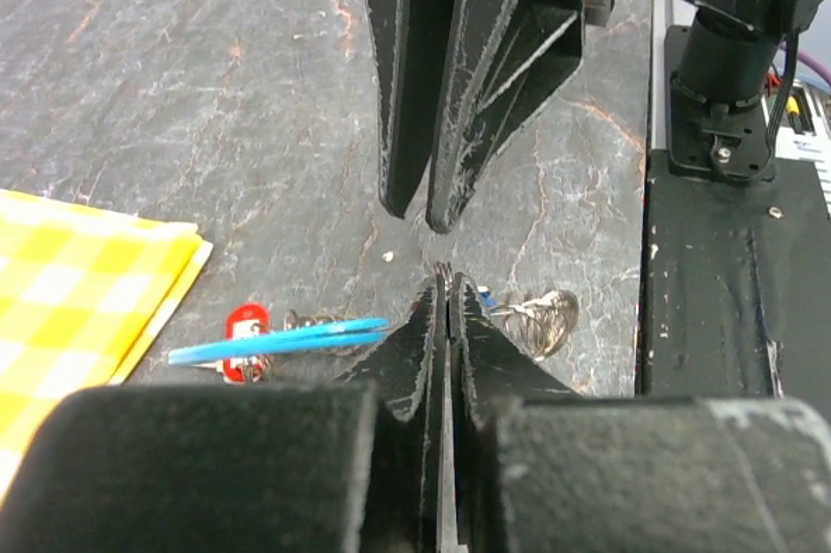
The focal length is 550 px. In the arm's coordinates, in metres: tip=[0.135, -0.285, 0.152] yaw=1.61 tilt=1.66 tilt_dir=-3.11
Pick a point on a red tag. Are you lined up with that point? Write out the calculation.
Red tag: pixel (247, 320)
Where the gripper would land if lowered vertically: (467, 476)
Gap right in the image: about -0.120 m
Gap up in the image: about 0.083 m
Image right, in the arm's axes = (cos(yaw), sin(yaw)) = (cos(1.61), sin(1.61)) = (-0.039, 0.999)
Image up, in the arm's axes = (-sin(yaw), cos(yaw)) = (-0.999, -0.039)
Move = gap right * image right + gap up * image up = -0.120 * (-0.039, 0.999) + 0.083 * (-0.999, -0.039) = (-0.078, -0.123) m
New position = tip + move = (0.135, -0.285) + (-0.078, -0.123) = (0.057, -0.408) m
Length of the move = sqrt((-0.078)^2 + (-0.123)^2) = 0.146 m
Lined up (within 0.02 m)? 0.146 >= 0.02, so no
